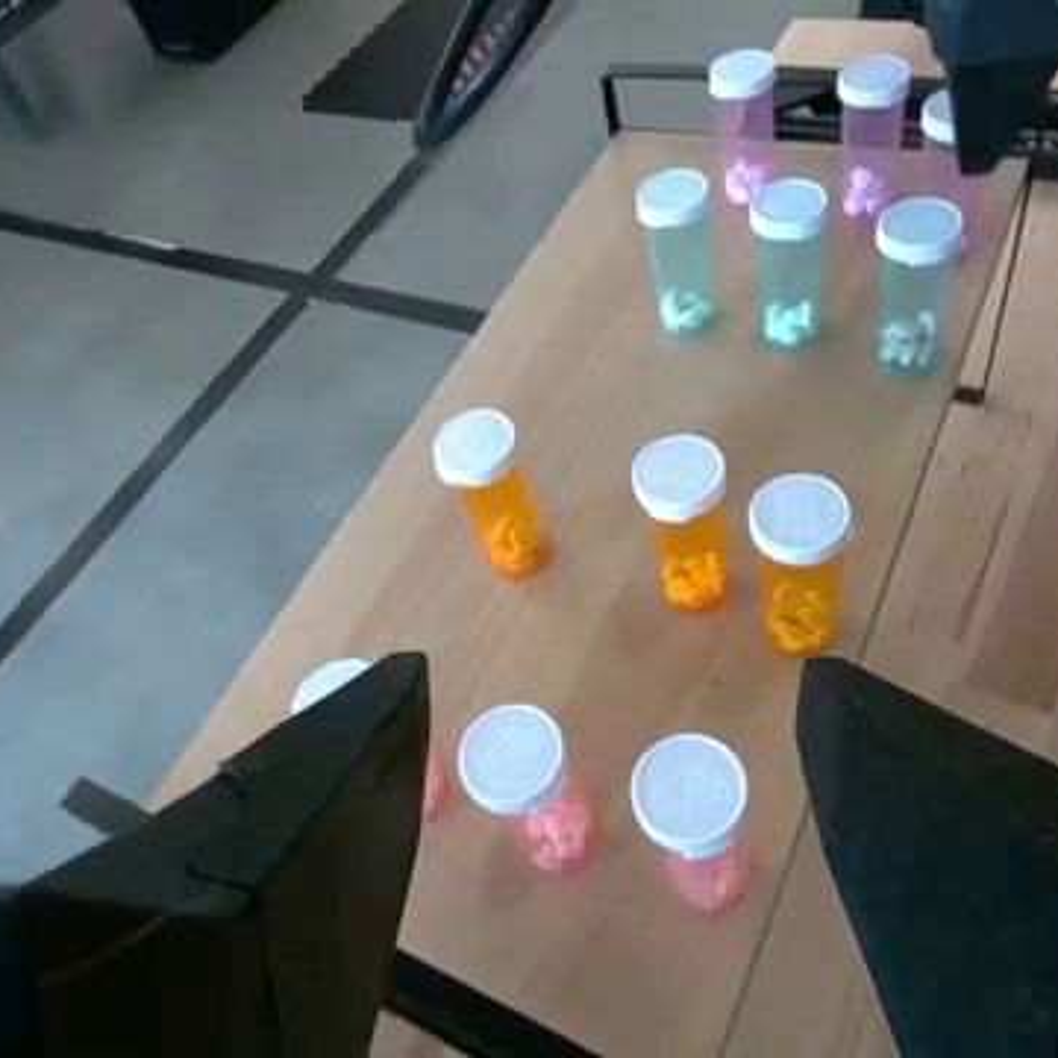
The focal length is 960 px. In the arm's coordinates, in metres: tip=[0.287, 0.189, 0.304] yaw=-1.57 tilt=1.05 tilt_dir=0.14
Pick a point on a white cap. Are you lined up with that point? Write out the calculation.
White cap: at (692, 777)
Where the gripper would land, going straight down: (743, 1031)
Gap right in the image ≈ -0.002 m
Gap up in the image ≈ 0.041 m
Image right, in the arm's axes = (cos(yaw), sin(yaw)) = (cos(-1.57), sin(-1.57)) = (0.001, -1.000)
Image up, in the arm's axes = (-sin(yaw), cos(yaw)) = (1.000, 0.001)
Move = gap right × image right + gap up × image up = -0.002 × (0.001, -1.000) + 0.041 × (1.000, 0.001) = (0.041, 0.002) m
New position = tip + move = (0.287, 0.189) + (0.041, 0.002) = (0.328, 0.191) m
Length of the move = √(0.041² + 0.002²) = 0.041 m
Lined up (within 0.02 m)? 0.041 ≥ 0.02, so no
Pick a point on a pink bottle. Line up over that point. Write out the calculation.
Pink bottle: at (515, 777)
Where the gripper would land, going straight down: (743, 1031)
Gap right in the image ≈ -0.044 m
Gap up in the image ≈ 0.046 m
Image right, in the arm's axes = (cos(yaw), sin(yaw)) = (cos(-1.57), sin(-1.57)) = (0.001, -1.000)
Image up, in the arm's axes = (-sin(yaw), cos(yaw)) = (1.000, 0.001)
Move = gap right × image right + gap up × image up = -0.044 × (0.001, -1.000) + 0.046 × (1.000, 0.001) = (0.046, 0.044) m
New position = tip + move = (0.287, 0.189) + (0.046, 0.044) = (0.333, 0.233) m
Length of the move = √(0.046² + 0.044²) = 0.064 m
Lined up before the move (within 0.02 m)? 0.064 ≥ 0.02, so no
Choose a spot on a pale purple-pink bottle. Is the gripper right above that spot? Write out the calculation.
Pale purple-pink bottle: at (874, 83)
Where the gripper would land, going straight down: (743, 1031)
Gap right in the image ≈ 0.096 m
Gap up in the image ≈ 0.316 m
Image right, in the arm's axes = (cos(yaw), sin(yaw)) = (cos(-1.57), sin(-1.57)) = (0.001, -1.000)
Image up, in the arm's axes = (-sin(yaw), cos(yaw)) = (1.000, 0.001)
Move = gap right × image right + gap up × image up = 0.096 × (0.001, -1.000) + 0.316 × (1.000, 0.001) = (0.316, -0.096) m
New position = tip + move = (0.287, 0.189) + (0.316, -0.096) = (0.603, 0.093) m
Length of the move = √(0.316² + (-0.096)²) = 0.330 m
Lined up (within 0.02 m)? 0.330 ≥ 0.02, so no
